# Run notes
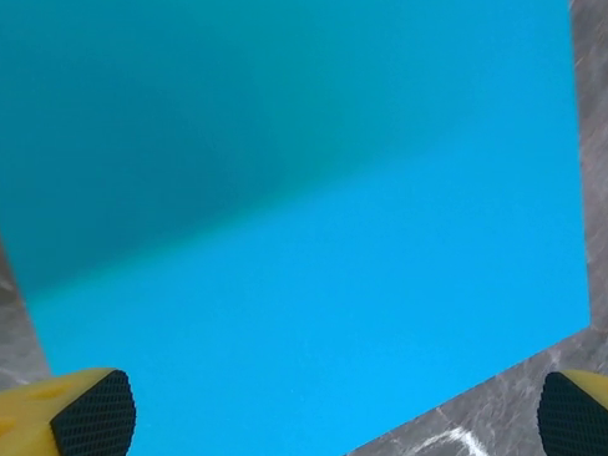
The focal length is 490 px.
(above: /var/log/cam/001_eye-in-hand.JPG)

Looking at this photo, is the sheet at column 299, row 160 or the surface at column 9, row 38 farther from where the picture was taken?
the sheet at column 299, row 160
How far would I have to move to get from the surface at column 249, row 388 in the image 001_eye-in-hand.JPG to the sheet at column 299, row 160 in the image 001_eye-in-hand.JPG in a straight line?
0.069 meters
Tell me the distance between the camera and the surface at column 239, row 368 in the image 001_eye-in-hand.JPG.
0.145 meters
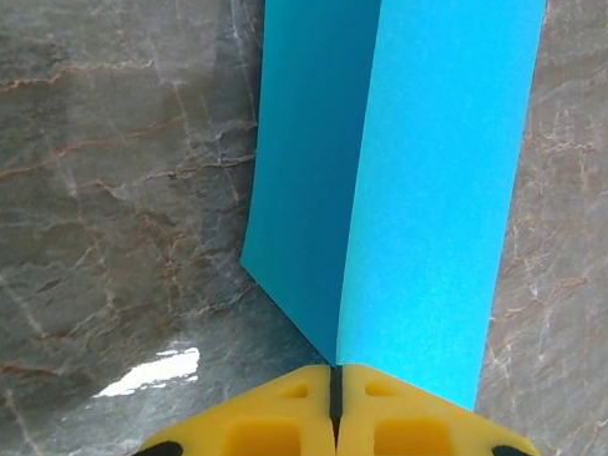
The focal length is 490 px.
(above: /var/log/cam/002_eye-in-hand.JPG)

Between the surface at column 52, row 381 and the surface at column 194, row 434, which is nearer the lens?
the surface at column 194, row 434
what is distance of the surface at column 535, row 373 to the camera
0.192 meters
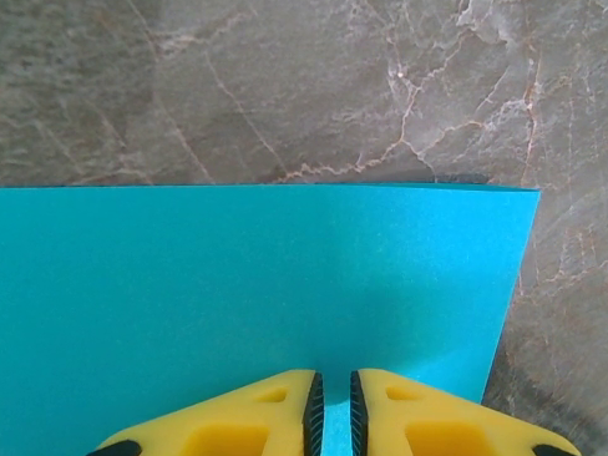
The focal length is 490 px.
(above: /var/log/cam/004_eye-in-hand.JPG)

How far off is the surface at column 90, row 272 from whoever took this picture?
0.068 meters
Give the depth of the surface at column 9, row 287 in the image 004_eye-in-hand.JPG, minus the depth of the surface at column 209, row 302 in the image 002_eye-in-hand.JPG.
-0.044 meters
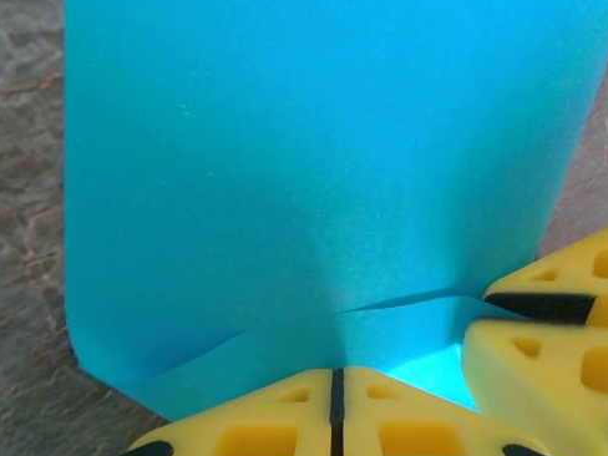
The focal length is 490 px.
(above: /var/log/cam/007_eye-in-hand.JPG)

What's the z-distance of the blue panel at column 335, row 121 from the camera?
0.073 meters
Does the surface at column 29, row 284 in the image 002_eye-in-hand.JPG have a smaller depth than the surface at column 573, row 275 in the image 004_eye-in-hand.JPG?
yes
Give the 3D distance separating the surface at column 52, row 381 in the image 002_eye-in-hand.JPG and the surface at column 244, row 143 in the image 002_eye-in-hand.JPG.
0.059 meters
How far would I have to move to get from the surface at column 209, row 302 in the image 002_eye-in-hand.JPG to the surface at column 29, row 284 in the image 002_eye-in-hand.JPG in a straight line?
0.035 meters
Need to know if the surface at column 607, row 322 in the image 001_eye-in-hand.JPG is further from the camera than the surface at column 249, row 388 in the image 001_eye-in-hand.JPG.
yes
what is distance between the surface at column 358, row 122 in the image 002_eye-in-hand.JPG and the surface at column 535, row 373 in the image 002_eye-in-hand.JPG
0.156 meters
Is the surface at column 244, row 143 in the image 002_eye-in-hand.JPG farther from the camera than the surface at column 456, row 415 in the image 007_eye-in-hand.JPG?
yes
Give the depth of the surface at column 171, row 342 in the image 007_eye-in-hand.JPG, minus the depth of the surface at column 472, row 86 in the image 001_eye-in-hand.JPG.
-0.085 meters
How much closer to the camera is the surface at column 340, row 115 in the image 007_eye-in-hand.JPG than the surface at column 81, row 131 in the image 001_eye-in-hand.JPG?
0.045 meters
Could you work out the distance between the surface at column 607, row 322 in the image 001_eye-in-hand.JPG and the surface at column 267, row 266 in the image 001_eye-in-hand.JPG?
0.161 meters
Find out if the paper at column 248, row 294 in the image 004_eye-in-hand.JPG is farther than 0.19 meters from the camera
no
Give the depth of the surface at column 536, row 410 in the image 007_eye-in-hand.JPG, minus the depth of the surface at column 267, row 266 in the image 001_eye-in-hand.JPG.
-0.064 meters
